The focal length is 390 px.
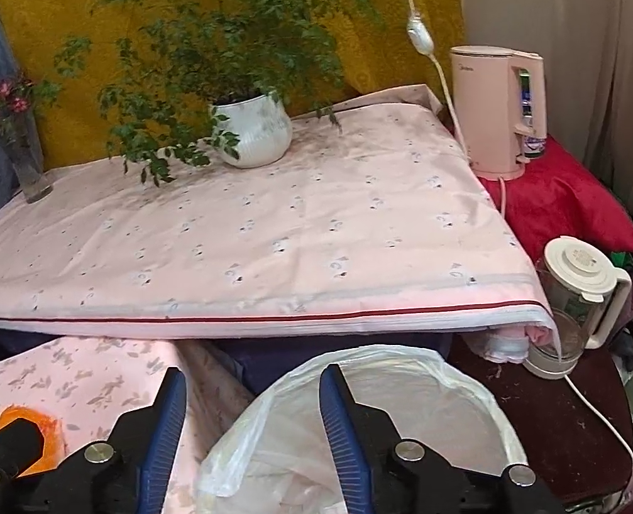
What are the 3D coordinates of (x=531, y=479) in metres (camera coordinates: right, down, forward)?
(0.051, 0.048, 0.068)

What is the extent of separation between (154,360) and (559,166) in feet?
2.638

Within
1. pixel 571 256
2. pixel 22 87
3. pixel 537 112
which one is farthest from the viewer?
pixel 22 87

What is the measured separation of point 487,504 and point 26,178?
1284mm

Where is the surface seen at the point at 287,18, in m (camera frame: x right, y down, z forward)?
(-0.035, -0.439, 0.620)

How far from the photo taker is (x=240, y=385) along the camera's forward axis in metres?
0.615

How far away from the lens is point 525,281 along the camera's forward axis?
0.367m

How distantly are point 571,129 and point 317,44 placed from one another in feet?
2.336

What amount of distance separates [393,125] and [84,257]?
2.181ft

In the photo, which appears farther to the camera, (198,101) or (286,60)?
(198,101)

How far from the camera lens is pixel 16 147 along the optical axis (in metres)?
0.874

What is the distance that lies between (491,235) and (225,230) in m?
0.361

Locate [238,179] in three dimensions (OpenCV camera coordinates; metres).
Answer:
(-0.142, -0.145, 0.705)

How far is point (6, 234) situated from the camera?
0.773 metres

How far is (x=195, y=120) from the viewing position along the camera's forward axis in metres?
0.695

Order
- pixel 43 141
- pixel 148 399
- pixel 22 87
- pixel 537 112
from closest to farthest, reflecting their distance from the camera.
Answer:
pixel 148 399, pixel 537 112, pixel 22 87, pixel 43 141

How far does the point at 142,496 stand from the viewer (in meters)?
0.063

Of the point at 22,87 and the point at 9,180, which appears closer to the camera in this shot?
the point at 22,87

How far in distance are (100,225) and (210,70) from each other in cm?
37.7

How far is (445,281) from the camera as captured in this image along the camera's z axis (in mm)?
381

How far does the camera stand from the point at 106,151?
1.067 metres

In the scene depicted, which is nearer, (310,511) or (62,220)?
(310,511)

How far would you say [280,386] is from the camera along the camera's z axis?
0.322 meters
